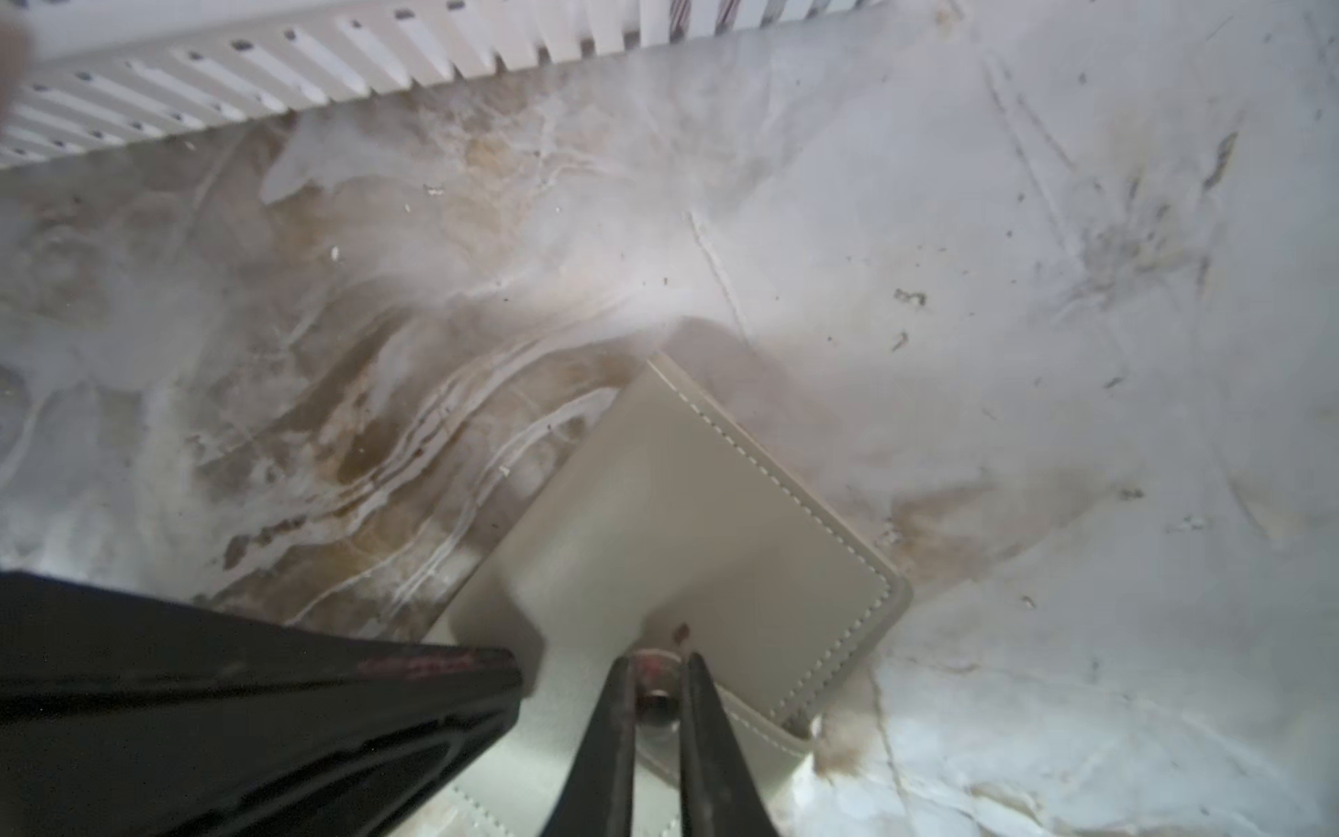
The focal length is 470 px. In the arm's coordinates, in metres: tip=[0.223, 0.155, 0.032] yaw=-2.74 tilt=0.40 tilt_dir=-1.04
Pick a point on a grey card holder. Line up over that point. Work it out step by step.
Grey card holder: pixel (671, 547)
Where the gripper would land: (663, 683)
Offset right in the picture ≈ 0.001 m
Offset up in the picture ≈ 0.023 m
Picture right, in the arm's axes = (cos(yaw), sin(yaw)) = (cos(-2.74), sin(-2.74)) = (-0.920, -0.391)
Picture up, in the arm's axes = (-sin(yaw), cos(yaw)) = (0.391, -0.920)
Move = offset right × picture right + offset up × picture up = 0.001 × (-0.920, -0.391) + 0.023 × (0.391, -0.920) = (0.008, -0.022) m
Target = tip + move = (0.223, 0.155) + (0.008, -0.022) = (0.231, 0.133) m
Length of the move = √(0.008² + (-0.022)²) = 0.023 m
Lined up before the move (within 0.02 m)? 0.023 ≥ 0.02, so no
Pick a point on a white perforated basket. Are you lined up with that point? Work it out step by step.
White perforated basket: pixel (141, 68)
Where the gripper would land: (663, 683)
Offset right in the picture ≈ -0.088 m
Offset up in the picture ≈ 0.105 m
Picture right, in the arm's axes = (cos(yaw), sin(yaw)) = (cos(-2.74), sin(-2.74)) = (-0.920, -0.391)
Picture up, in the arm's axes = (-sin(yaw), cos(yaw)) = (0.391, -0.920)
Move = offset right × picture right + offset up × picture up = -0.088 × (-0.920, -0.391) + 0.105 × (0.391, -0.920) = (0.122, -0.062) m
Target = tip + move = (0.223, 0.155) + (0.122, -0.062) = (0.345, 0.093) m
Length of the move = √(0.122² + (-0.062)²) = 0.137 m
Lined up (within 0.02 m)? 0.137 ≥ 0.02, so no
